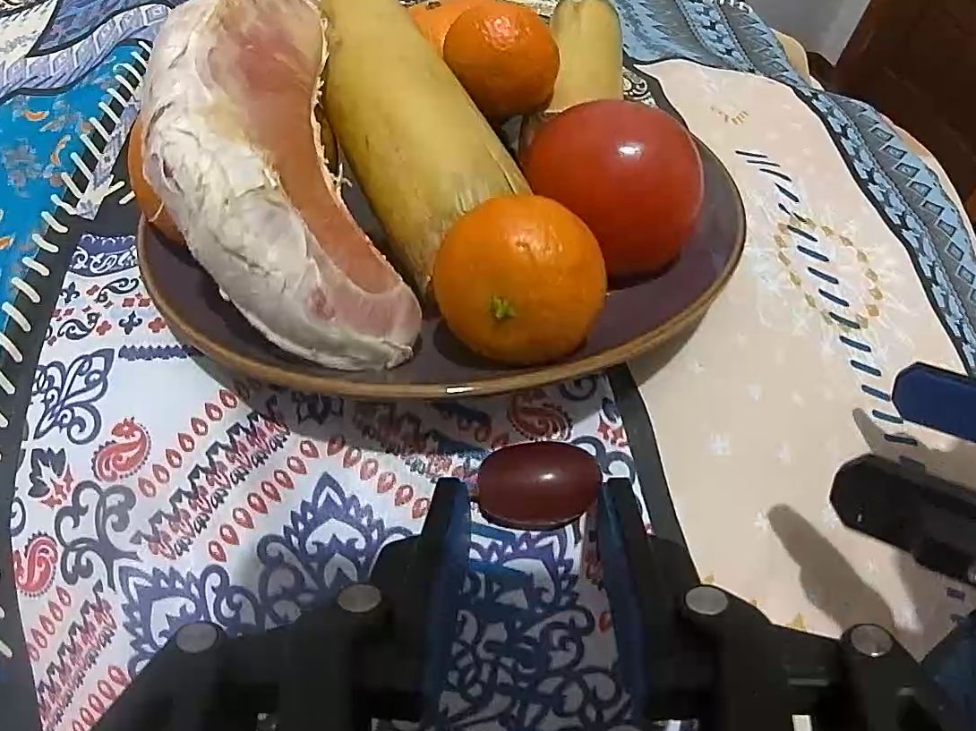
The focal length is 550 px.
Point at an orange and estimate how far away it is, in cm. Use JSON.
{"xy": [520, 281], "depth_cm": 9.7}
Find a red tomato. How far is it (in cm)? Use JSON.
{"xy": [615, 160], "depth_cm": 12.4}
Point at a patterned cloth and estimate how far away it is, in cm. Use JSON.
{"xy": [98, 499], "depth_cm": 9.5}
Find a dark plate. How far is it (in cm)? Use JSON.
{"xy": [645, 314], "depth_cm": 12.7}
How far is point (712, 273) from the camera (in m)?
0.138
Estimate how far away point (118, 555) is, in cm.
9.2
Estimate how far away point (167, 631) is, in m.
0.089
